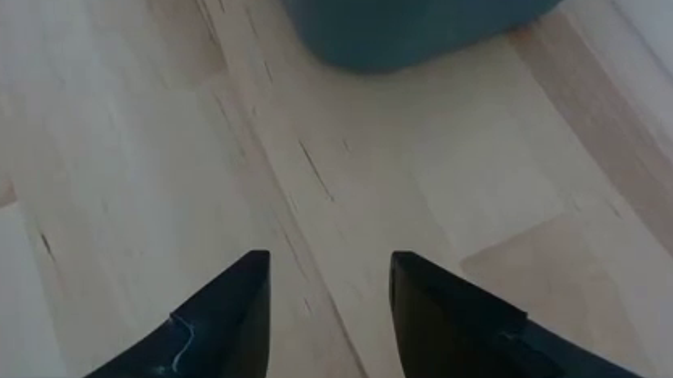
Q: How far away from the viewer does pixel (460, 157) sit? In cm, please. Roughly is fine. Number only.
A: 20
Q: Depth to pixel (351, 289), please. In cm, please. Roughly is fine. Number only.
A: 18
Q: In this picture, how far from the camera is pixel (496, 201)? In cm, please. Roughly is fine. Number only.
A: 20
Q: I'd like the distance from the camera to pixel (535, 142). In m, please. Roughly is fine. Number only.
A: 0.21
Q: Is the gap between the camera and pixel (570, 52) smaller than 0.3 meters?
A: Yes.
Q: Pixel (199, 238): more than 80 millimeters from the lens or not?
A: Yes.
